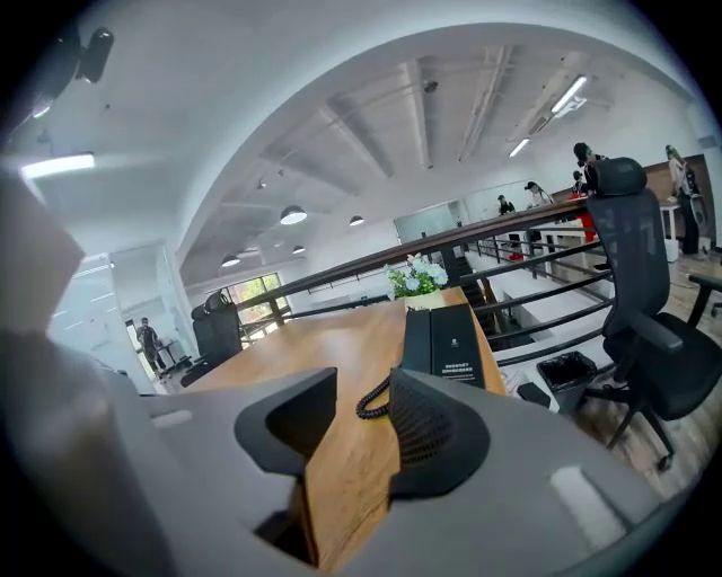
Which is further into the scene, the surface at column 343, row 180 or the telephone located at column 446, row 344? Tell me briefly.
The surface at column 343, row 180, it's more distant.
How far away does the surface at column 484, row 166 sit from the point where this was shot in meters? Tell me briefly.
Approximately 3.61 meters.
Distance between the telephone located at column 446, row 344 and the surface at column 484, row 166 please
Measure in meters. Tell me briefly.
Best guess: 5.99 meters.
Which has the larger distance to the camera, the surface at column 505, row 337 or the surface at column 415, row 136? Tell me briefly.
The more distant is the surface at column 415, row 136.
Compute the depth of the surface at column 263, row 145 in camera coordinates. Measure in meters. Tell me briefly.
That's 1.04 meters.
Does the surface at column 366, row 135 fall at a range of less than 1 meter from the camera? Reply YES or NO.
NO
Find out if the surface at column 354, row 305 is farther than 1.7 meters from the camera
Reply YES or NO.
NO
